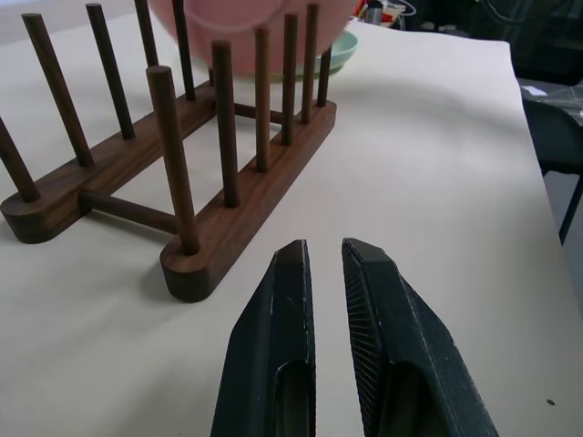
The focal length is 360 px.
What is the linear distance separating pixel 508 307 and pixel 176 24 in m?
0.273

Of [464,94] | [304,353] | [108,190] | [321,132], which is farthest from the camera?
[464,94]

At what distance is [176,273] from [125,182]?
10.5cm

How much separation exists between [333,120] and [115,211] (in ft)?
0.611

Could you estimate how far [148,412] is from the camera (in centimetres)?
12.3

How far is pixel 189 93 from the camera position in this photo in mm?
288

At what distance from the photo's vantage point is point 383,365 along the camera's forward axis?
0.195 ft

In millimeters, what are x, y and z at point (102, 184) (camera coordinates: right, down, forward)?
(-110, -20, 210)

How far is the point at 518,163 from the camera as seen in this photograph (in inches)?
10.87

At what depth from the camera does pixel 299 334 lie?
6.2cm

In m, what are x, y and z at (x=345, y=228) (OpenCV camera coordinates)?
(0.031, 0.005, 0.206)

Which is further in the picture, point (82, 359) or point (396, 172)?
point (396, 172)

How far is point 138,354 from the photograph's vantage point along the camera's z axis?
140mm

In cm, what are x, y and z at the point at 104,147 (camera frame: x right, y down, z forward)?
(-11.8, -4.5, 22.8)

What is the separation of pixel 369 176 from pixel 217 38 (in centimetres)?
15.5

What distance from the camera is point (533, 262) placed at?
19.2 centimetres

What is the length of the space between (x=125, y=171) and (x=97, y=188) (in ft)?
0.077

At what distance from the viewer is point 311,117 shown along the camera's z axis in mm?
275

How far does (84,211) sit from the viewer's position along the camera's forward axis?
20.2cm

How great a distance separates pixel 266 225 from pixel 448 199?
120 millimetres

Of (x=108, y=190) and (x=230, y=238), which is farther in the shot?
(x=108, y=190)

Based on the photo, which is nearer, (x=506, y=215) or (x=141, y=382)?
(x=141, y=382)

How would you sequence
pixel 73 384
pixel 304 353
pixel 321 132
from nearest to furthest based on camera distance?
pixel 304 353, pixel 73 384, pixel 321 132
